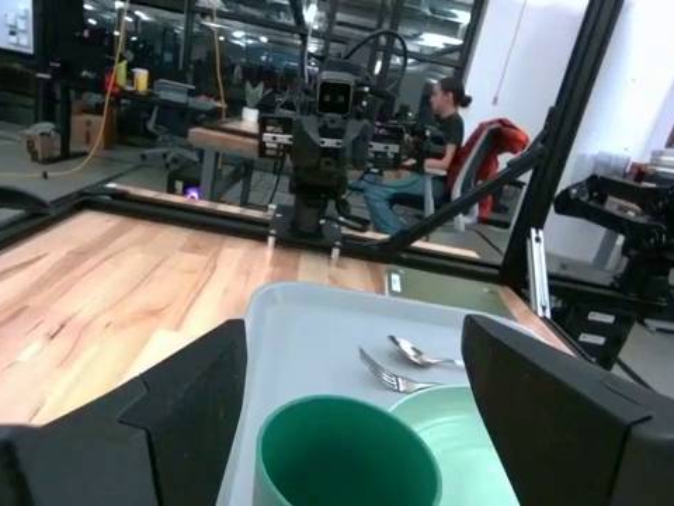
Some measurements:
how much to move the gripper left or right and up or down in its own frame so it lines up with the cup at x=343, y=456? In the gripper's frame, pointing the fingers straight at the cup at x=343, y=456 calls for a shift of 0.5 centimeters to the right and 11.9 centimeters down.
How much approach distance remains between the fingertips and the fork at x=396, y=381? 27.9 centimeters from the fingertips.
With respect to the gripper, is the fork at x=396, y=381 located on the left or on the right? Should be right.
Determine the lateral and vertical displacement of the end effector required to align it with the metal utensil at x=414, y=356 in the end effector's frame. Move 9.9 centimeters to the right and 21.0 centimeters down.
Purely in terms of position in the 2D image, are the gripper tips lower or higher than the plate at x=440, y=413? In the 2D image, the gripper tips appear higher than the plate at x=440, y=413.
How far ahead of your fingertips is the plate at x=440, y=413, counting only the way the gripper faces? 21.3 centimeters in the pointing direction.
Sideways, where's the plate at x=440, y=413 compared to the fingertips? 9.5 centimeters to the right or so.
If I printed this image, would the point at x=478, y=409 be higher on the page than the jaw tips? No.
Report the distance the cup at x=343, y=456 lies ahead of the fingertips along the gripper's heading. It's 8.7 centimeters.
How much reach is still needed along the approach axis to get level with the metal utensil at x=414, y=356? 32.6 centimeters in the pointing direction.
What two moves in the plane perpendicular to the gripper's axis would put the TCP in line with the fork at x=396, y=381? To center the fork at x=396, y=381 on the tool axis, the gripper moves 7.1 centimeters to the right and 20.9 centimeters down.
